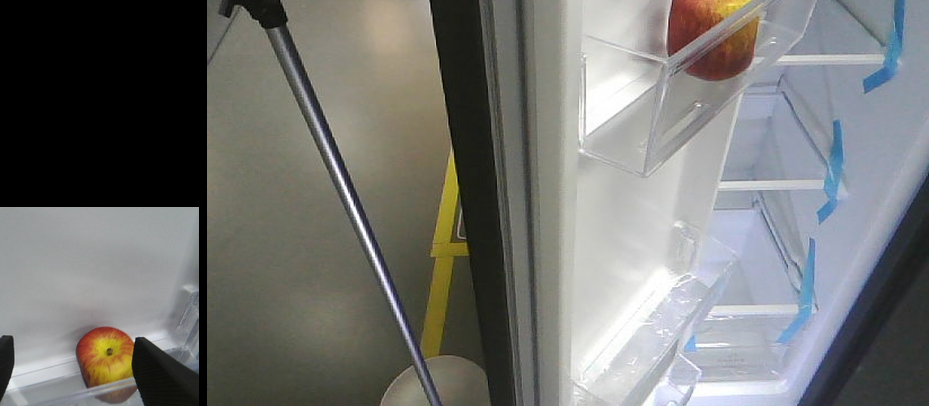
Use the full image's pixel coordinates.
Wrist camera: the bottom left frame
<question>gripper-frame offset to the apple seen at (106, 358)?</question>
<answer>right 3.1 centimetres, down 5.4 centimetres, forward 6.5 centimetres</answer>
